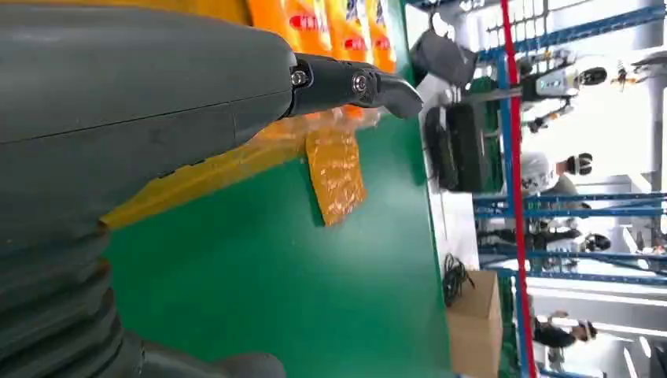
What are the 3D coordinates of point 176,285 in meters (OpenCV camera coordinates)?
(-0.128, 0.075, 0.264)

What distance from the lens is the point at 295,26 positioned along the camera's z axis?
1.029ft

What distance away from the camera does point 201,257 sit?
28.4 centimetres

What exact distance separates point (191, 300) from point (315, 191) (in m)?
0.192

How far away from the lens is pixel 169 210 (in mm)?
261

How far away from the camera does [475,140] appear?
88.3cm

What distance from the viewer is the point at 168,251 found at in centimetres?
25.9

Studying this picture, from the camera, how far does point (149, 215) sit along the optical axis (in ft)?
0.814

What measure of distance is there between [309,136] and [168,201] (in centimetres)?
19.1

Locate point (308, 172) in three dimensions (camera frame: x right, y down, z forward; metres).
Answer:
(-0.038, -0.023, 0.414)

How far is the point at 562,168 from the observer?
2699 mm

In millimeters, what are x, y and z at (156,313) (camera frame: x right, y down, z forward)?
(-136, 91, 250)

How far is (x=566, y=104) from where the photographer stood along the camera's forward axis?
309.2cm

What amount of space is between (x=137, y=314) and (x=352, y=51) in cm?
32.6

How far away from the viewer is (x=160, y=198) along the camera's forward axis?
254mm
